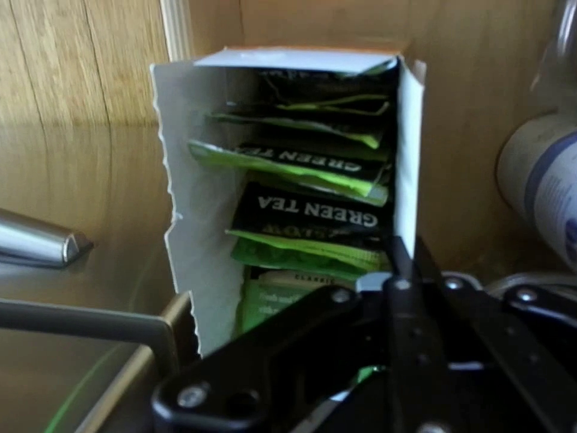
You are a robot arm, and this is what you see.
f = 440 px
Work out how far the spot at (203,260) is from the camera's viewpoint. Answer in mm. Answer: 183
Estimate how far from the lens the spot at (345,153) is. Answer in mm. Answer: 167
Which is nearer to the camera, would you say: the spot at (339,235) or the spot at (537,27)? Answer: spot at (339,235)
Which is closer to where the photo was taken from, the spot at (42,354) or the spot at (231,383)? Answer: spot at (231,383)
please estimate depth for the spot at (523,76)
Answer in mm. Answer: 254
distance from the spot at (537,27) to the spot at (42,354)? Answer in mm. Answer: 321
